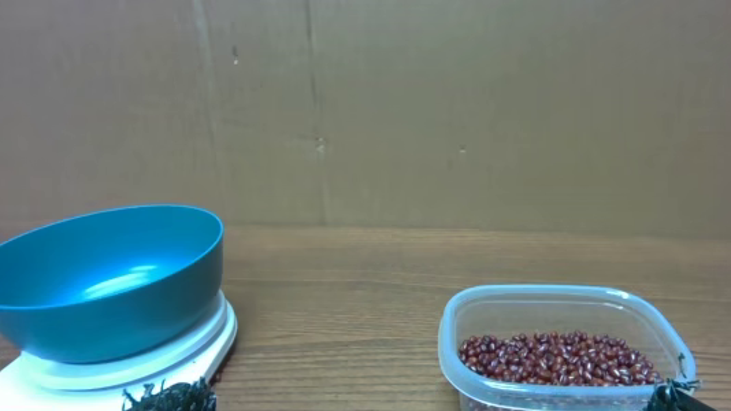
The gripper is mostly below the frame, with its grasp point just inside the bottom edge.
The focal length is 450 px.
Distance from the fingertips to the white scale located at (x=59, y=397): 34.3 centimetres.
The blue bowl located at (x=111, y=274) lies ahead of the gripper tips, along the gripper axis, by 28.2 centimetres.
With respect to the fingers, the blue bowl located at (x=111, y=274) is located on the left.
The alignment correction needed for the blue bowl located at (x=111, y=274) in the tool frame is 29.6 centimetres to the left and 12.2 centimetres down.
